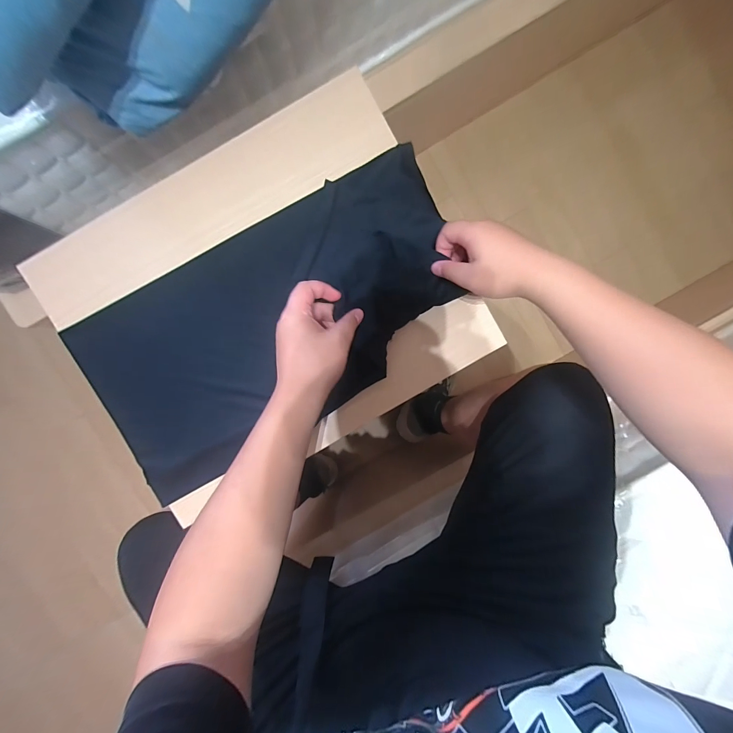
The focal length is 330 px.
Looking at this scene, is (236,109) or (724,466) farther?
(236,109)

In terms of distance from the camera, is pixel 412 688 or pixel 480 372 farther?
pixel 480 372

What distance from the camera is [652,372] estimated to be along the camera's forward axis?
0.834 feet

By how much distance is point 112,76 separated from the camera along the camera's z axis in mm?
375

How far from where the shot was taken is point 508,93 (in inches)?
39.93

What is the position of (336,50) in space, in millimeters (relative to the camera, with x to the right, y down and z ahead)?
(-50, -528, 550)

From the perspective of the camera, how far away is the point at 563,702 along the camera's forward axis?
7.65 inches

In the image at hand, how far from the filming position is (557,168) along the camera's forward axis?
0.923 meters

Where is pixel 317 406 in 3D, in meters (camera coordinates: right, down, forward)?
(-0.047, 0.039, 0.320)

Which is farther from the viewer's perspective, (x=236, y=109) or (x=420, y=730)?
(x=236, y=109)

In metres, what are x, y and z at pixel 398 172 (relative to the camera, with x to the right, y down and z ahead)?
(0.041, -0.244, 0.413)

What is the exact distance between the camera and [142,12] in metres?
0.338

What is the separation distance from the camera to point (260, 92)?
54.2 cm

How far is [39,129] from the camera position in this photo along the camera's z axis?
0.406 metres

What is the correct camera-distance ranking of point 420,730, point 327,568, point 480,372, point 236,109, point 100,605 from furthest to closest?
point 100,605, point 480,372, point 236,109, point 327,568, point 420,730

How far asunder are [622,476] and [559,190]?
815 mm

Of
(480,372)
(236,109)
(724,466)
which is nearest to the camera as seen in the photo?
(724,466)

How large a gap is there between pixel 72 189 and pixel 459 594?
2.627 ft

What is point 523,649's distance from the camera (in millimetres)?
330

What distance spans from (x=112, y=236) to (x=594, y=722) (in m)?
0.620

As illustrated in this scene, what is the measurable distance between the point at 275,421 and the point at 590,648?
0.392 m

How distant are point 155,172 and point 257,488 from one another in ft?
1.914

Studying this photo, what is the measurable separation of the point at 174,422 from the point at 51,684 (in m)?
1.197
